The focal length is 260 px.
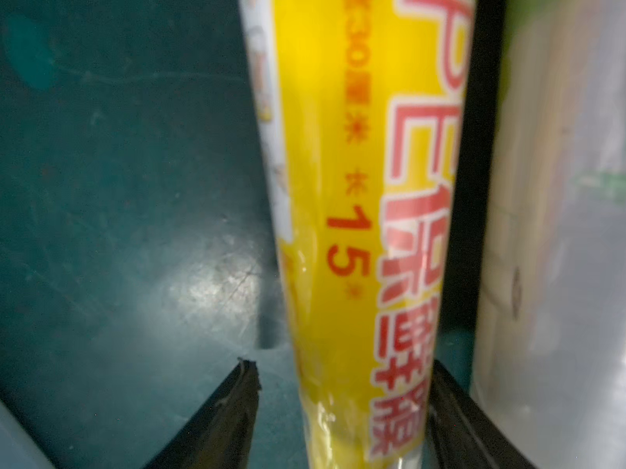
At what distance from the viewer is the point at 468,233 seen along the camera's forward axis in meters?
0.084

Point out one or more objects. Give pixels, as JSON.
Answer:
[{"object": "yellow roll", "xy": [355, 203]}]

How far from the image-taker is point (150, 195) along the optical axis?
0.083 metres

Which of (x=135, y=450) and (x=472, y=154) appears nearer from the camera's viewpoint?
(x=472, y=154)

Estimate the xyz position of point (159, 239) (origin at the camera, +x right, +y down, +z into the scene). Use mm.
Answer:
(-50, 1, 89)

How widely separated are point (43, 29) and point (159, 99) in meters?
0.029

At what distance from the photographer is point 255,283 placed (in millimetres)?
94

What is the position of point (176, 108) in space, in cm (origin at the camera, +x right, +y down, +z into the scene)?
(-3.7, -3.2, 7.4)

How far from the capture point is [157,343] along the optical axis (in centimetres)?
10.6

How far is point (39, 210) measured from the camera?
8.7cm

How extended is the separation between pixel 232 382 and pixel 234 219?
4.7 cm

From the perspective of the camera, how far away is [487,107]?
70mm

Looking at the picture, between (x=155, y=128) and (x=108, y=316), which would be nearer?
(x=155, y=128)

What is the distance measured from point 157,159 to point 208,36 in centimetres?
3.4

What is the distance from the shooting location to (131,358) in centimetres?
11.0

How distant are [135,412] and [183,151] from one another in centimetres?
11.2

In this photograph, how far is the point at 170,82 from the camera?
71 mm

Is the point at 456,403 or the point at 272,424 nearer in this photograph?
the point at 456,403
